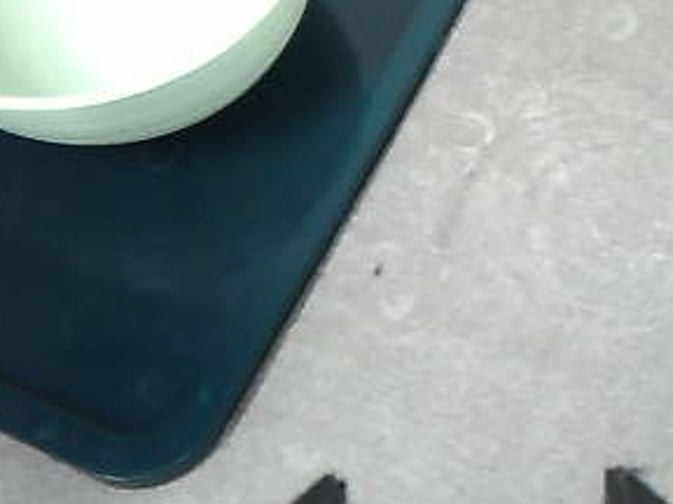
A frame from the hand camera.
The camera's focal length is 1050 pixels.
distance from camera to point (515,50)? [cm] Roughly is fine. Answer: Approx. 34 centimeters.
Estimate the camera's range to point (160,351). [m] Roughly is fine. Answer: Approx. 0.31 meters.
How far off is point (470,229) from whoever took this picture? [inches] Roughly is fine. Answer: Approx. 12 inches.
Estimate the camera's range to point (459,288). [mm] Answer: Approx. 310 millimeters.
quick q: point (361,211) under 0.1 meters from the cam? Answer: Nope.
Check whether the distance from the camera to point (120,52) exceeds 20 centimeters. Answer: Yep.
